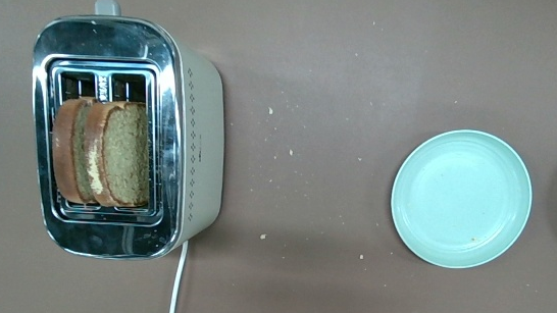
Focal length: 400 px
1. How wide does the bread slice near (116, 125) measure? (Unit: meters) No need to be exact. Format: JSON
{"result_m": 0.06}
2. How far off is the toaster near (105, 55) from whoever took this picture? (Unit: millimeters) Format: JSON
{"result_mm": 384}
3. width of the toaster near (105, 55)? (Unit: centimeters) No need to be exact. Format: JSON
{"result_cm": 21}
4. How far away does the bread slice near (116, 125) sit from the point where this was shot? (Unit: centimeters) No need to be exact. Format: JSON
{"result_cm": 38}
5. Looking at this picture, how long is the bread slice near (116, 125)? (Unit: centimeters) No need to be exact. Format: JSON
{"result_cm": 10}
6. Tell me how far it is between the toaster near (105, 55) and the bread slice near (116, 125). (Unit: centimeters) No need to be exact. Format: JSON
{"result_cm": 7}
